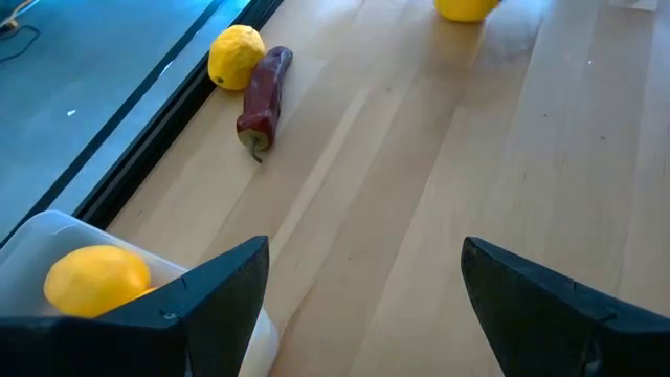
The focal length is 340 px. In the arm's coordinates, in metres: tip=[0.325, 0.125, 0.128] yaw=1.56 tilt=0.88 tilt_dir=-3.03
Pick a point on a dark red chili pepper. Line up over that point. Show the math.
Dark red chili pepper: pixel (259, 118)
Going straight down, the gripper lands at: (386, 321)
Error right in the image: about -0.094 m
Error up in the image: about 0.159 m
Image right, in the arm's axes = (cos(yaw), sin(yaw)) = (cos(1.56), sin(1.56)) = (0.011, 1.000)
Image up, in the arm's axes = (-sin(yaw), cos(yaw)) = (-1.000, 0.011)
Move = error right * image right + error up * image up = -0.094 * (0.011, 1.000) + 0.159 * (-1.000, 0.011) = (-0.160, -0.092) m
New position = tip + move = (0.325, 0.125) + (-0.160, -0.092) = (0.165, 0.033) m
Distance to move = sqrt((-0.160)^2 + (-0.092)^2) = 0.185 m
Lined up before moving (within 0.02 m)? 0.185 >= 0.02, so no
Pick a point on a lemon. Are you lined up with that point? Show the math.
Lemon: pixel (238, 47)
Going straight down, the gripper lands at: (386, 321)
Error right in the image: about -0.120 m
Error up in the image: about 0.240 m
Image right, in the arm's axes = (cos(yaw), sin(yaw)) = (cos(1.56), sin(1.56)) = (0.011, 1.000)
Image up, in the arm's axes = (-sin(yaw), cos(yaw)) = (-1.000, 0.011)
Move = error right * image right + error up * image up = -0.120 * (0.011, 1.000) + 0.240 * (-1.000, 0.011) = (-0.241, -0.117) m
New position = tip + move = (0.325, 0.125) + (-0.241, -0.117) = (0.084, 0.008) m
Distance to move = sqrt((-0.241)^2 + (-0.117)^2) = 0.268 m
Lined up (within 0.02 m)? 0.268 >= 0.02, so no
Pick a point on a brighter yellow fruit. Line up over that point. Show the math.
Brighter yellow fruit: pixel (98, 276)
Going straight down, the gripper lands at: (386, 321)
Error right in the image: about -0.182 m
Error up in the image: about 0.023 m
Image right, in the arm's axes = (cos(yaw), sin(yaw)) = (cos(1.56), sin(1.56)) = (0.011, 1.000)
Image up, in the arm's axes = (-sin(yaw), cos(yaw)) = (-1.000, 0.011)
Move = error right * image right + error up * image up = -0.182 * (0.011, 1.000) + 0.023 * (-1.000, 0.011) = (-0.025, -0.182) m
New position = tip + move = (0.325, 0.125) + (-0.025, -0.182) = (0.300, -0.057) m
Distance to move = sqrt((-0.025)^2 + (-0.182)^2) = 0.184 m
Lined up before moving (within 0.02 m)? 0.184 >= 0.02, so no
